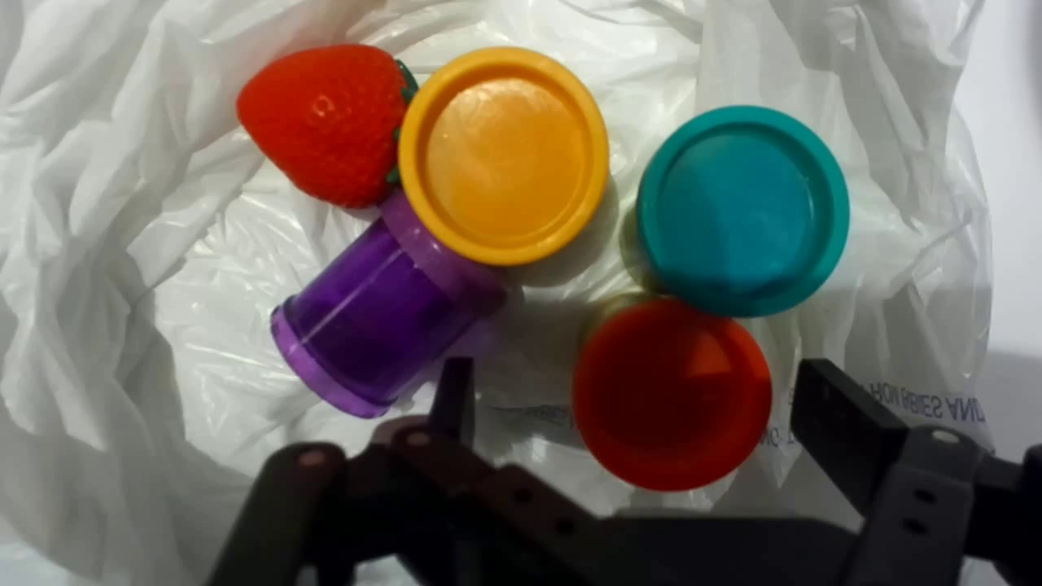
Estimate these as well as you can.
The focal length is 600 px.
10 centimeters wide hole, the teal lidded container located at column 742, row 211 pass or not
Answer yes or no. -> yes
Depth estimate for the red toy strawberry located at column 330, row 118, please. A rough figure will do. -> 16 centimeters
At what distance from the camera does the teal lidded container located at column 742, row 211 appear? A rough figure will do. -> 15 centimeters
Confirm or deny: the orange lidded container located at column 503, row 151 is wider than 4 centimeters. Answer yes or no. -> yes
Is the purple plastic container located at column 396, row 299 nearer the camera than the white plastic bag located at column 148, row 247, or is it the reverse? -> the purple plastic container
